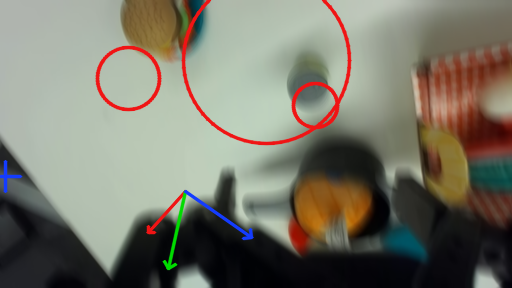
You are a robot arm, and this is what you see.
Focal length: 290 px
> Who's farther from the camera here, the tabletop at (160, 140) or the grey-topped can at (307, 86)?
tabletop
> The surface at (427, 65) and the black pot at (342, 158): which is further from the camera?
black pot at (342, 158)
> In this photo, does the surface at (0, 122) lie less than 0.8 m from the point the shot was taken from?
yep
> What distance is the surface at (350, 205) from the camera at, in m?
0.307
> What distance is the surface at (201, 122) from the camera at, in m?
0.436
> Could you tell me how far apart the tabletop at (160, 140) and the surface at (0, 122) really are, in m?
0.313
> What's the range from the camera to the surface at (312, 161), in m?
0.364
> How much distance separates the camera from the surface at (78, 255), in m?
2.052
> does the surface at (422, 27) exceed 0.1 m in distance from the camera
yep
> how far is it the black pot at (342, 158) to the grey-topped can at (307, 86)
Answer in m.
0.095
